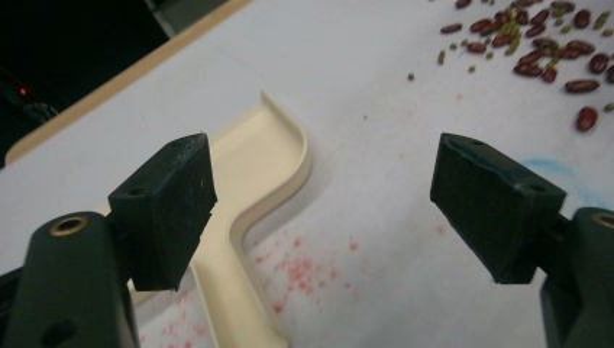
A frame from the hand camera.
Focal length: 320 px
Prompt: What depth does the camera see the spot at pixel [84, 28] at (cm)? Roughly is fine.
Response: 140 centimetres.

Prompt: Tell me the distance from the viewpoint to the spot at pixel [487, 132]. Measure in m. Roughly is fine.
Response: 0.19 metres.

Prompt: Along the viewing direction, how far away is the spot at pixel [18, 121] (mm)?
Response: 1299 millimetres.

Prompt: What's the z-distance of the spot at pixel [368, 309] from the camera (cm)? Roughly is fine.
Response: 15 centimetres.

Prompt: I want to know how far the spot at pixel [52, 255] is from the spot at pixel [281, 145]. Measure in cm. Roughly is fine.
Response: 18 centimetres.

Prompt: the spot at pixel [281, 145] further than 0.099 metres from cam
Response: Yes.

